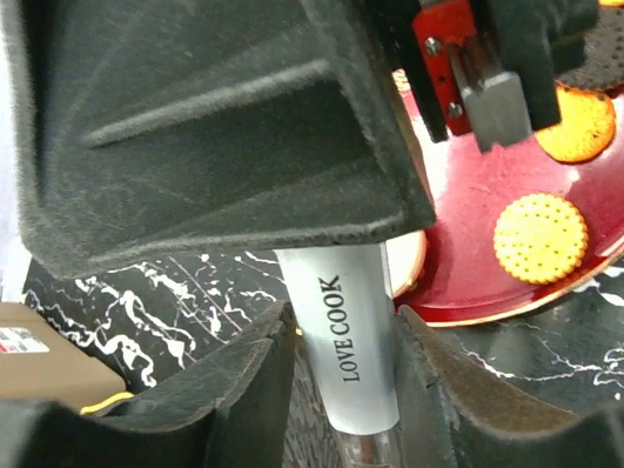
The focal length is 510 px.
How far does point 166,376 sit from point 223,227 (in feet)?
1.275

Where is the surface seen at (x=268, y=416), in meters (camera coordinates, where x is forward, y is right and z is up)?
(0.092, -0.008, -0.033)

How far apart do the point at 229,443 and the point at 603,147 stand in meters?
0.263

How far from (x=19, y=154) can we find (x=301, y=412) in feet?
0.949

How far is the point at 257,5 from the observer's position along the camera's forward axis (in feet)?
0.209

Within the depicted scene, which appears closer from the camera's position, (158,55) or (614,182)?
(158,55)

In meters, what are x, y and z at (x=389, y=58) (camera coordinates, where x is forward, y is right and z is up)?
(0.061, 0.009, 0.021)

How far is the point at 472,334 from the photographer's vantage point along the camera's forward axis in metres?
0.290

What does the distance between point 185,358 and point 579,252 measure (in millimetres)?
310

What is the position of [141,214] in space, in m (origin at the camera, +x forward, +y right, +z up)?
(0.087, -0.028, 0.003)

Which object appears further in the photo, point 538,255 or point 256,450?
point 538,255

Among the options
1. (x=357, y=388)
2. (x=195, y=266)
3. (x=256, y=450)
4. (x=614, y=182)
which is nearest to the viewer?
(x=256, y=450)

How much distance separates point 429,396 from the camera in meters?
0.082

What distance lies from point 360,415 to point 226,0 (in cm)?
10.8

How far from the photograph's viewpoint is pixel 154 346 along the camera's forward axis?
44.5cm

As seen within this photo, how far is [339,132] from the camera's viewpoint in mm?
67

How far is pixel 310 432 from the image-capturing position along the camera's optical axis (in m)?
0.334

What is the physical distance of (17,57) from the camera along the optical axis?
0.075 m

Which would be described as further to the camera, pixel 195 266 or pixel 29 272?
pixel 29 272

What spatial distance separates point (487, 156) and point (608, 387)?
0.142 m

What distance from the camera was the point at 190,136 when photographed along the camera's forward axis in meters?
0.075

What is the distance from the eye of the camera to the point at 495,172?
11.46 inches

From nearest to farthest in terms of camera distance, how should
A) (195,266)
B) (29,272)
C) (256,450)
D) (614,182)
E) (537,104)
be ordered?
(537,104), (256,450), (614,182), (195,266), (29,272)
